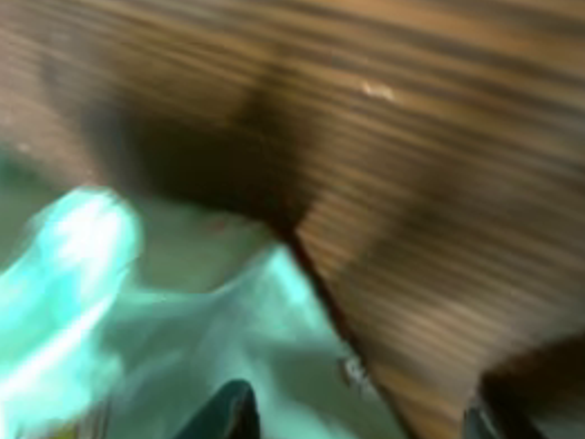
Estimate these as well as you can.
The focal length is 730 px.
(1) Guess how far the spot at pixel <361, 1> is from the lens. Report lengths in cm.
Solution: About 6.3 centimeters from the camera.
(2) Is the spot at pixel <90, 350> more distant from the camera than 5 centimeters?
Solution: yes
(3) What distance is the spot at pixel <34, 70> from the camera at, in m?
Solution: 0.123 meters, roughly.
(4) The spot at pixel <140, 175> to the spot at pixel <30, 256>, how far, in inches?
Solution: About 1.0 inches, straight-line.
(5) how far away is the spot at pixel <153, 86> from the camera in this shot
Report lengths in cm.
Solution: Estimated at 10.0 centimeters.
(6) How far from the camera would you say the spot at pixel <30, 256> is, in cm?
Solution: Its depth is about 10.6 centimeters.
